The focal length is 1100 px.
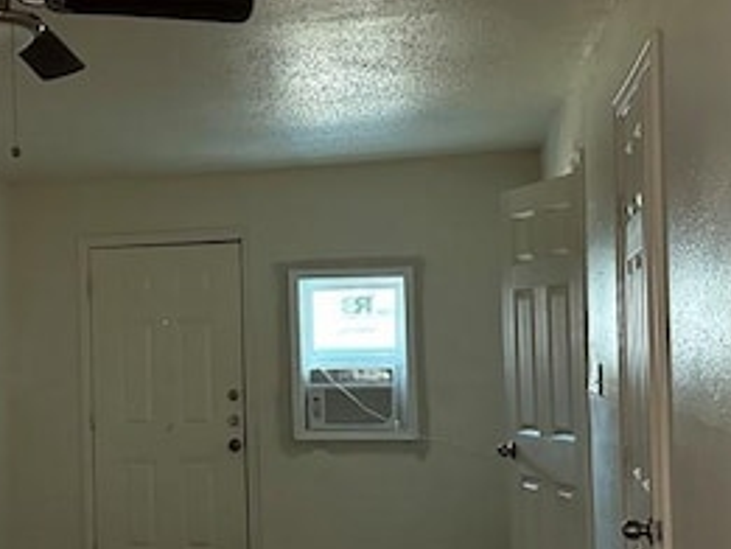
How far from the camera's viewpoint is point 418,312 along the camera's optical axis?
6163mm

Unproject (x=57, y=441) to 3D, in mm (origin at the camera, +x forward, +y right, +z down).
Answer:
(6254, -1804, 978)

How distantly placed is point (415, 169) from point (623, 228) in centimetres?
294

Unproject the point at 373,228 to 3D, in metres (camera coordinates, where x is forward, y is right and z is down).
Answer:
(6.18, 0.03, -0.25)

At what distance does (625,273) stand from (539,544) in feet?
6.07

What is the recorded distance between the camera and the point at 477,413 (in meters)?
6.11

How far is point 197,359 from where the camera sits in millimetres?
6280

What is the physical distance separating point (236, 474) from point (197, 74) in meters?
2.89

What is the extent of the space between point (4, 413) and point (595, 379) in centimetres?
359

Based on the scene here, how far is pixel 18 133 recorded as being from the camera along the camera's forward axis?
16.0 feet

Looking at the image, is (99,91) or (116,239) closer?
(99,91)

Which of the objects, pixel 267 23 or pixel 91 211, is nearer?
pixel 267 23

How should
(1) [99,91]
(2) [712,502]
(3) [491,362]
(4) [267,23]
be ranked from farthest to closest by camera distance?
(3) [491,362] > (1) [99,91] > (4) [267,23] > (2) [712,502]

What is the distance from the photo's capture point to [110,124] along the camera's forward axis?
15.7 feet

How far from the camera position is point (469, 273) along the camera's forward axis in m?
6.15

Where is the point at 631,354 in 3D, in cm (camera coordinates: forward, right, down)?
(318, 71, 22)

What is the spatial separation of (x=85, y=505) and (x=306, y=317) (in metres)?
1.69

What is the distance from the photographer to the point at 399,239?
6174 millimetres

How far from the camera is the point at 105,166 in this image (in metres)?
5.82

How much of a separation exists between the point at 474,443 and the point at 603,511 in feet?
7.44

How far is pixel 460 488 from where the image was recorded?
6.08 meters

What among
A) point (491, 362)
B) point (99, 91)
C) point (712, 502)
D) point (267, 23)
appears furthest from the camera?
point (491, 362)
